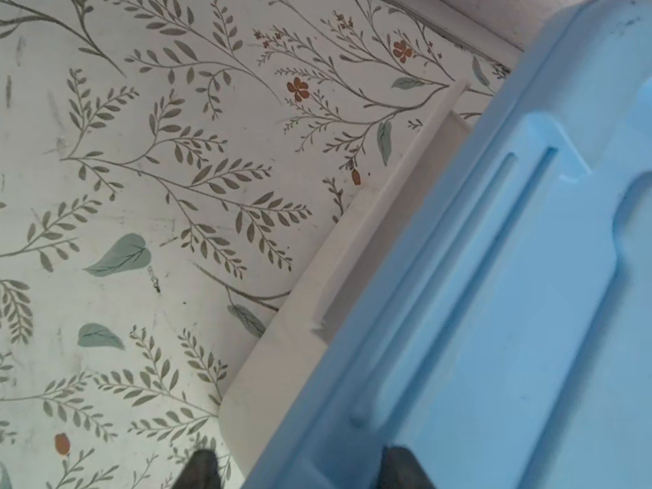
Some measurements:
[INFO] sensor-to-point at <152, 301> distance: 25.4 centimeters
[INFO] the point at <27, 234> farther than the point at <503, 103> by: 10.3 centimeters
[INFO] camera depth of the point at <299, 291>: 28.3 centimeters
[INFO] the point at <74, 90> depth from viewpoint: 23.7 centimeters
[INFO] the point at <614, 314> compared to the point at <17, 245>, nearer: the point at <614, 314>
